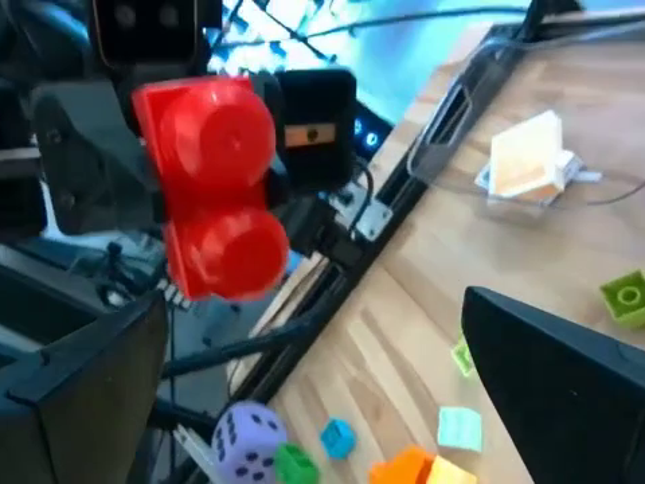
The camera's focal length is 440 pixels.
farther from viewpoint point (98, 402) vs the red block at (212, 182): the red block at (212, 182)
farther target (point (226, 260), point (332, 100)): point (332, 100)
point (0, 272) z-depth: 3.362 m
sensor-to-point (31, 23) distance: 0.204 m
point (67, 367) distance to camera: 0.064 m
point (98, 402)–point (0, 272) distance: 4.215 m
